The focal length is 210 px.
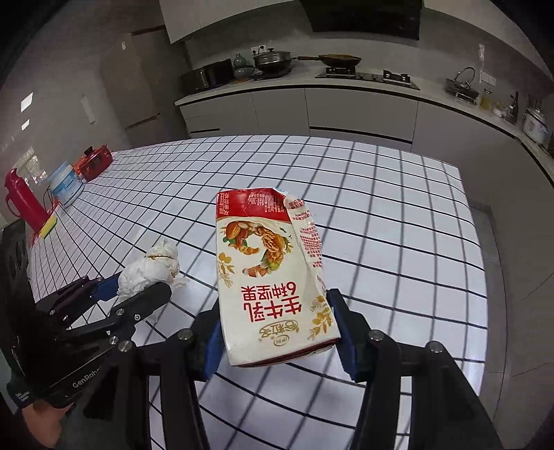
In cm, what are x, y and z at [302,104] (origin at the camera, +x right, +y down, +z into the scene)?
(16.5, -95.4, 128.0)

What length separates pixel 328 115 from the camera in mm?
1281

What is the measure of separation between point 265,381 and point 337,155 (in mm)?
344

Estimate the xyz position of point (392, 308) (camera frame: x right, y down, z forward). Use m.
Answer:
(0.107, 0.065, 0.173)

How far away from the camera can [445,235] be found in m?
0.208

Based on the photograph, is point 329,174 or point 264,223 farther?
point 329,174

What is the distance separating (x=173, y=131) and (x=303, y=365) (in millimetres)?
2376

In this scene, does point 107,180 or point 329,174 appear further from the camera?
point 107,180

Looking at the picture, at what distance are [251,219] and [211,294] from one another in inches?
5.26

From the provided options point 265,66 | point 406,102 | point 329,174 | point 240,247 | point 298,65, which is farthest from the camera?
point 298,65

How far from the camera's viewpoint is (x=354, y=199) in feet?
0.881

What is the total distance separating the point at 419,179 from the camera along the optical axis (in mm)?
277

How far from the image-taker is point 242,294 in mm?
94

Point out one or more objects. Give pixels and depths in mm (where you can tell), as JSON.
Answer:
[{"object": "yellow sponge", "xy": [48, 225]}, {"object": "dented milk carton", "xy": [273, 273], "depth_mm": 101}, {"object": "red pot", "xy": [95, 162]}, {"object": "red flask", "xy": [23, 200]}, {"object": "table", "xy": [398, 221], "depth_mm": 234}, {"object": "white-blue tub", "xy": [65, 185]}]

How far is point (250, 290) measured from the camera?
9.5 cm

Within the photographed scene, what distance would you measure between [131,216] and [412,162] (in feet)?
1.743

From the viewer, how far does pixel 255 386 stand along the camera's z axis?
5.88 inches

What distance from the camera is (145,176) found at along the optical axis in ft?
1.455
